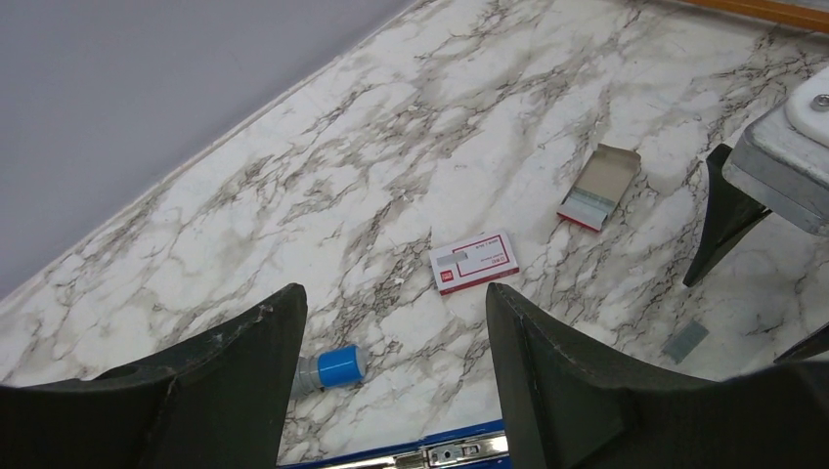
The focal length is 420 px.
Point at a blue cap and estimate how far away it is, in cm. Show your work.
Location: (340, 363)
Endpoints: (338, 348), (346, 383)
Apparent size = √((346 - 338)² + (383 - 348)²) = 36 px
Physical size ≈ 2.7 cm
Depth = focal length · physical size / apparent size = 420 · 2.7 / 36 = 31.5 cm
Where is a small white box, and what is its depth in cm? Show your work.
Location: (476, 259)
Endpoints: (434, 273), (511, 249)
Apparent size = √((511 - 434)² + (273 - 249)²) = 81 px
Physical size ≈ 6.7 cm
Depth = focal length · physical size / apparent size = 420 · 6.7 / 81 = 34.7 cm
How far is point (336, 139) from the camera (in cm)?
47.5
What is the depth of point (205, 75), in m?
0.48
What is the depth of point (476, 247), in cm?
35.8
